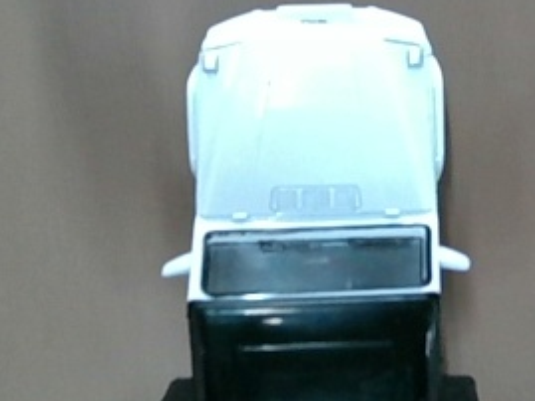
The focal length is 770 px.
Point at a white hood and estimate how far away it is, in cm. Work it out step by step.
Pixel: (319, 130)
Opposite edges: (187, 114), (444, 114)
Span in pixels = 444 - 187 = 257 px
Physical span ≈ 5.2 cm
Distance = focal length × physical span / span in pixels = 770 × 5.2 / 257 = 15.6 cm
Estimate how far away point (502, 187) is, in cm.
18.1
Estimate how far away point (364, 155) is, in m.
0.146
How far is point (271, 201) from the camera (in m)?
0.144
